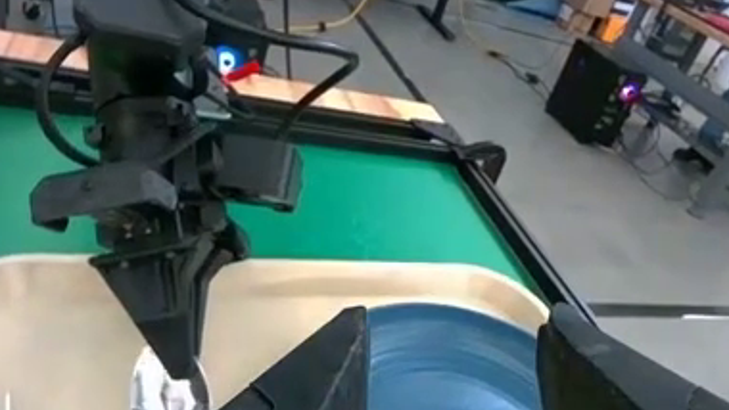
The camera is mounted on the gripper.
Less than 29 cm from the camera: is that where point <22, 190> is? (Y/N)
N

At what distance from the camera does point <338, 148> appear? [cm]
73.0 cm

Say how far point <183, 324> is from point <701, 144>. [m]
3.641 m

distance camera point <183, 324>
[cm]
33.4 cm

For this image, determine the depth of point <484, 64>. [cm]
436.4 cm

